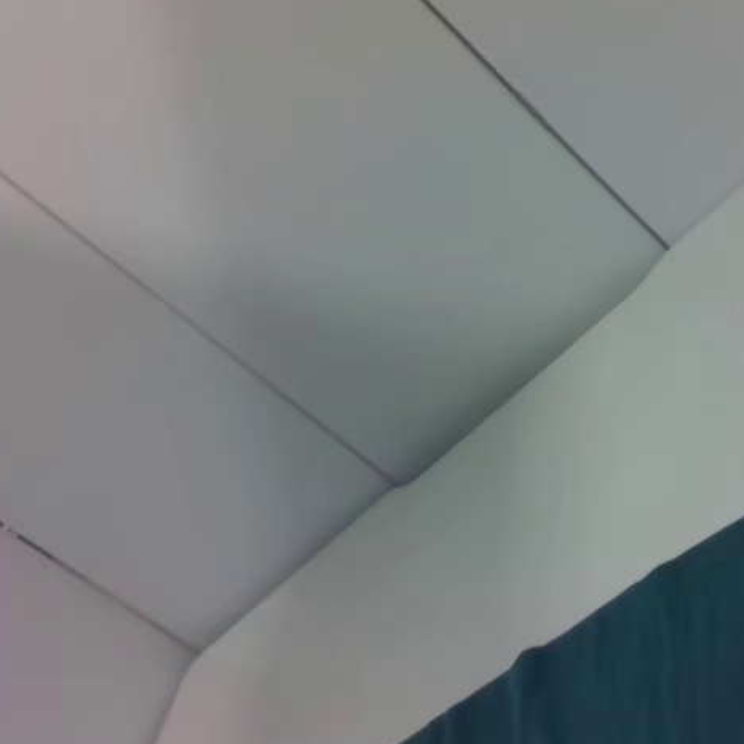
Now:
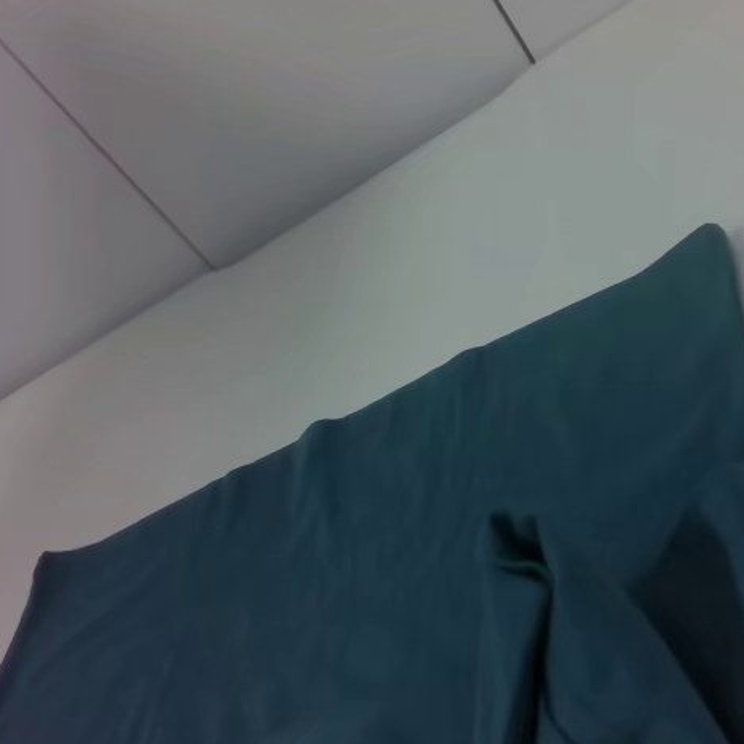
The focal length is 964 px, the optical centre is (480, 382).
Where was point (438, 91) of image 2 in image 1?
[580, 291]
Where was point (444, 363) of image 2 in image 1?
[640, 577]
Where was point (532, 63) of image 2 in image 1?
[666, 249]
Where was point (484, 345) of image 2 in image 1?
[677, 558]
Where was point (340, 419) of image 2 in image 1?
[547, 645]
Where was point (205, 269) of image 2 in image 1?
[388, 486]
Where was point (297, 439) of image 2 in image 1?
[508, 670]
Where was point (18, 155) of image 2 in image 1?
[214, 416]
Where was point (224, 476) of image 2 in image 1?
[443, 714]
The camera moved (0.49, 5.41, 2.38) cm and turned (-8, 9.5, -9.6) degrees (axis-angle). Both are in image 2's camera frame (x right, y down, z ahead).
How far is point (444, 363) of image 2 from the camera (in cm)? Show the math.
Same point in image 1: (640, 577)
Lens distortion: small
Without the rotation = (640, 577) rotated by (8, -9.5, 9.6) degrees = (455, 449)
Shift in y = 449 − 363 = 86 px
Pixels from centre = 449 − 382 = 67 px
Depth = (focal length × move down − pixels from centre × move ahead) / shift = (964 × 5.41 − 67 × 2.38) / 86 = (5215.24 − 159.46) / 86 = 5055.78 / 86 = 58.8 cm
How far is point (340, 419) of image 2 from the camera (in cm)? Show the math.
Same point in image 1: (547, 645)
Lens distortion: small
Without the rotation = (547, 645) rotated by (8, -9.5, 9.6) degrees = (355, 500)
Shift in y = 500 − 419 = 81 px
Pixels from centre = 500 − 382 = 118 px
Depth = (focal length × move down − pixels from centre × move ahead) / shift = (964 × 5.41 − 118 × 2.38) / 81 = (5215.24 − 280.84) / 81 = 4934.4 / 81 = 60.9 cm
